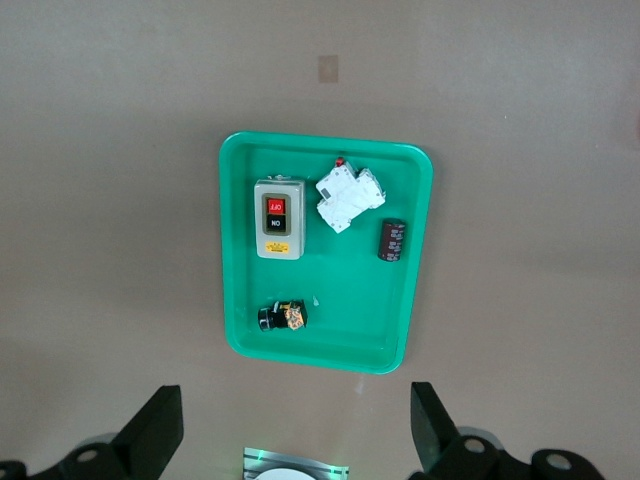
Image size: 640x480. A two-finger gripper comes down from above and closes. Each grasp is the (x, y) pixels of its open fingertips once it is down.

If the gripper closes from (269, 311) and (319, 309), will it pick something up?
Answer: No

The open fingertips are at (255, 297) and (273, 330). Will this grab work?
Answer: Yes

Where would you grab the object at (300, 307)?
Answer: [[290, 286], [292, 332]]

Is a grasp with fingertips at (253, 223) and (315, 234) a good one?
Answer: Yes

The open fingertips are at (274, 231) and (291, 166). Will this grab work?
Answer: No

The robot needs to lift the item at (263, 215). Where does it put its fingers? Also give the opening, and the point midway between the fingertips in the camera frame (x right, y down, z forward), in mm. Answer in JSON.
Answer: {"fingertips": [[250, 210], [316, 217]], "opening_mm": 86, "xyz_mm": [-52, -39, 501]}

